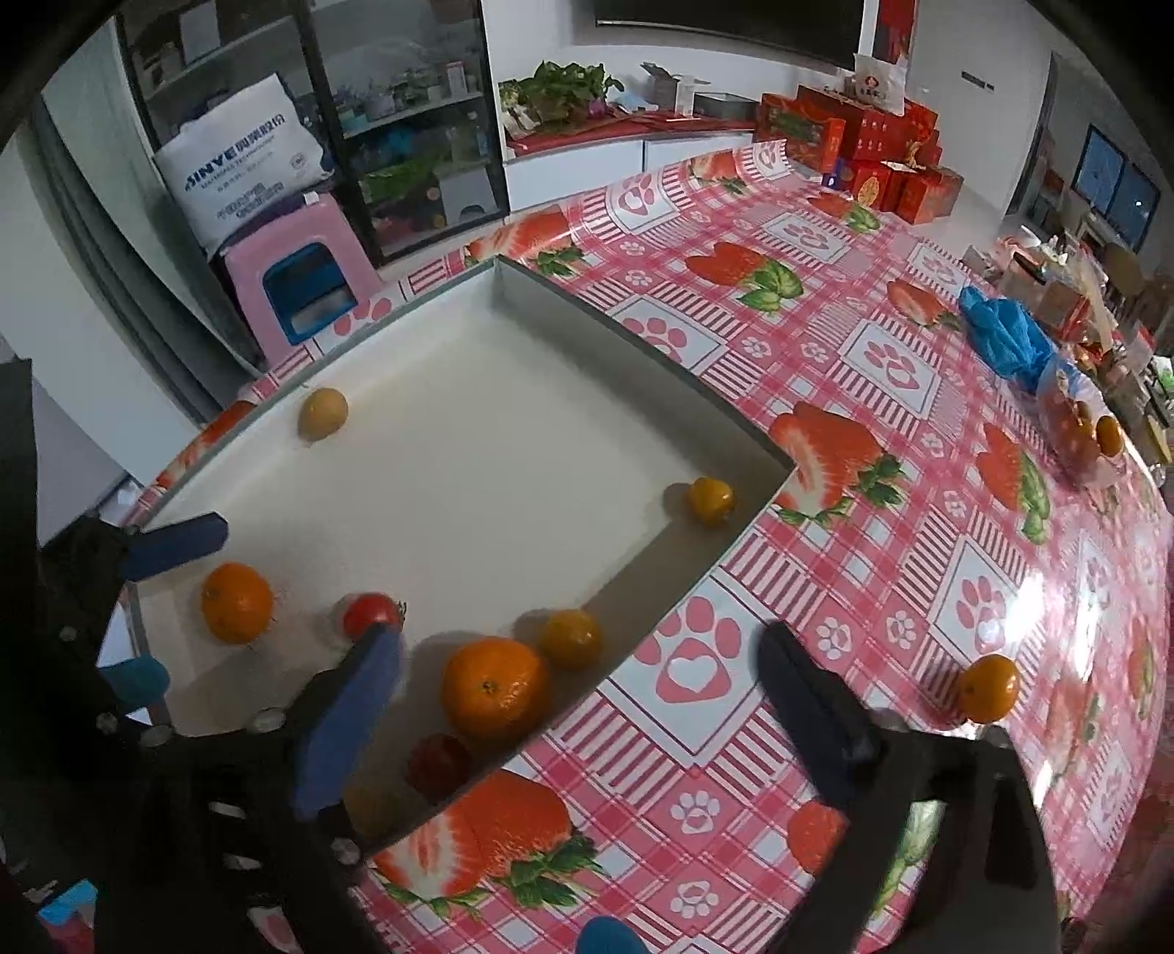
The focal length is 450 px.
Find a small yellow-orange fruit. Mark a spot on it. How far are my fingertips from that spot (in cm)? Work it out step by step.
Where the fingertips would meet: pixel (579, 625), depth: about 12.9 cm
Small yellow-orange fruit: pixel (571, 637), depth: about 15.6 cm
Forward = object depth - fingertip depth = 15.6 - 12.9 = 2.7 cm
Right of the fingertips: about -0.3 cm
Down from the fingertips: about 1.2 cm
Straight-line distance = sqrt(forward^2 + right^2 + down^2) = sqrt(2.7^2 + (-0.3)^2 + 1.2^2) = 3.0 cm
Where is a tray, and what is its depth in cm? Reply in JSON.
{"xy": [646, 366], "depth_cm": 21.1}
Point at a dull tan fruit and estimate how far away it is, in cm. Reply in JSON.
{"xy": [322, 412], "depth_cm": 21.1}
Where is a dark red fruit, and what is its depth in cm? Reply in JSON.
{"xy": [439, 764], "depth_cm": 13.6}
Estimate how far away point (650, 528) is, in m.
0.196
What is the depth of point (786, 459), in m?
0.174
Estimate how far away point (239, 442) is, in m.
0.197
